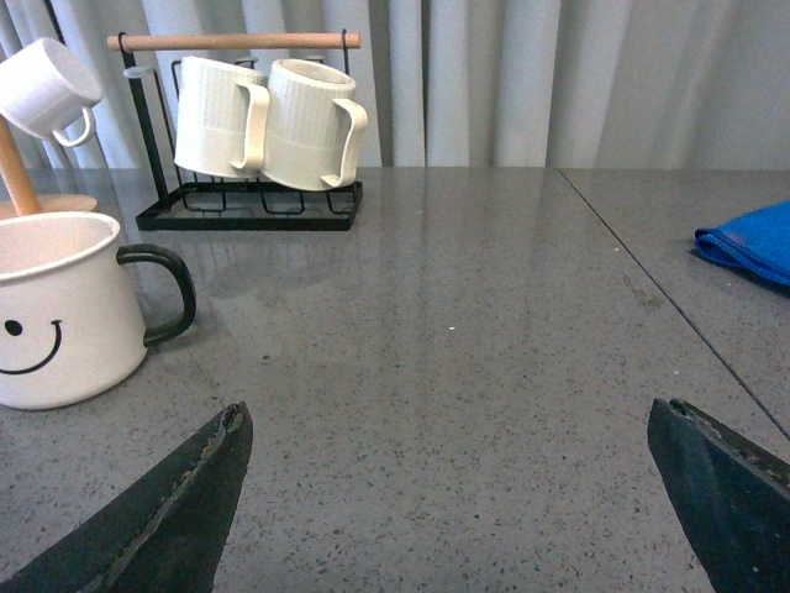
The off-center distance of the cup at 62,310 from the gripper centerline is 176 millimetres left.
Laterally, the blue cloth at 753,241 lies away from the gripper tips by 286 millimetres right.
Moving straight along its axis, the tool tip reaches the level of the cup at 62,310 after 134 millimetres.
Measured along the approach axis, the fingertips are short of the blue cloth at 753,241 by 298 millimetres.
